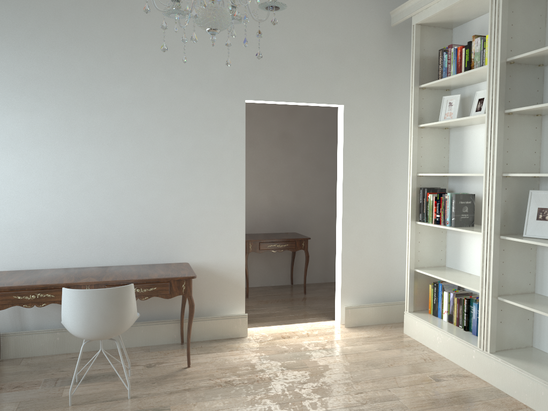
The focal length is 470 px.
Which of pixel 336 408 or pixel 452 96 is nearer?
pixel 336 408

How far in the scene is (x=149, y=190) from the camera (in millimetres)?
3815

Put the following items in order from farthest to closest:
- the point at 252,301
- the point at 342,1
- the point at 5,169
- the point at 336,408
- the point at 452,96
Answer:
1. the point at 252,301
2. the point at 342,1
3. the point at 452,96
4. the point at 5,169
5. the point at 336,408

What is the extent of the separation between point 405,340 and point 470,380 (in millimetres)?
812

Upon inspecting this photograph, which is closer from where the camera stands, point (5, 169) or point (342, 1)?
point (5, 169)

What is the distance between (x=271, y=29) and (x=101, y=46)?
4.54 ft

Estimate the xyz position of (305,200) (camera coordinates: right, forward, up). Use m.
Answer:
(0.39, 5.93, 0.06)

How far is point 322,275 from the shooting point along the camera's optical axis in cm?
606

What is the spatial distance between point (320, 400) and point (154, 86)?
103 inches

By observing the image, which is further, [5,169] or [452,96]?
[452,96]

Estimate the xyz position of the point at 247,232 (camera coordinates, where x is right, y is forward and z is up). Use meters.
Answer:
(-0.32, 5.74, -0.33)

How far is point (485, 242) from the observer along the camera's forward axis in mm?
3177

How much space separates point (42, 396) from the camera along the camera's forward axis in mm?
2929

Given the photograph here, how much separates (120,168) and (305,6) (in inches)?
82.4

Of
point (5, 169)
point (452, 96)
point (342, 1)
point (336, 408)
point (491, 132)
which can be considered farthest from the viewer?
point (342, 1)

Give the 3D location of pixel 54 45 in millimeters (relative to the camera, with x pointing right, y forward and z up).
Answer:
(-1641, 3554, 1200)

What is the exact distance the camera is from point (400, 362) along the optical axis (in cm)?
351

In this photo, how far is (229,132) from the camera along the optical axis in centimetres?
397

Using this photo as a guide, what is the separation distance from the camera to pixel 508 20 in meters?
3.06

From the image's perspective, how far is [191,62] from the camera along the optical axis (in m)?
3.84

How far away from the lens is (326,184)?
5997 millimetres

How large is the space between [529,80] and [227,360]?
286 centimetres

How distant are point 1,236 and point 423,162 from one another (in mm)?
3399
